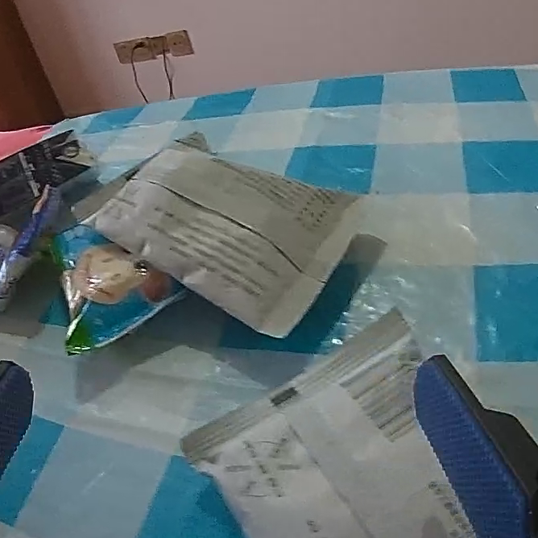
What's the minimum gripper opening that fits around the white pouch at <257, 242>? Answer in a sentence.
To grasp the white pouch at <257, 242>, the gripper must open about 65 millimetres.
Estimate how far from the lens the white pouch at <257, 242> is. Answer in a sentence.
The photo places the white pouch at <257, 242> at a depth of 213 millimetres.
